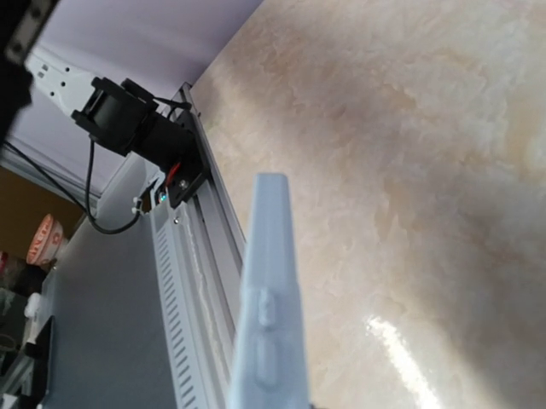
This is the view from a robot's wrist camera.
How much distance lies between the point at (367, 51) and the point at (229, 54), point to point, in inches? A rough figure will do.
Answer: I'd say 13 inches.
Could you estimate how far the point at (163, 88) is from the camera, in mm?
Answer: Somewhere near 764 millimeters.
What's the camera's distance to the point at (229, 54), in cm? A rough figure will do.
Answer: 66 centimeters or so.
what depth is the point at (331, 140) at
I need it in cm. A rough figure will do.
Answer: About 37 centimeters.
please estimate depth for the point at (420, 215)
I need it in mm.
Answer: Roughly 270 millimeters.
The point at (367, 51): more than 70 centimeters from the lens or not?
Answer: Nope
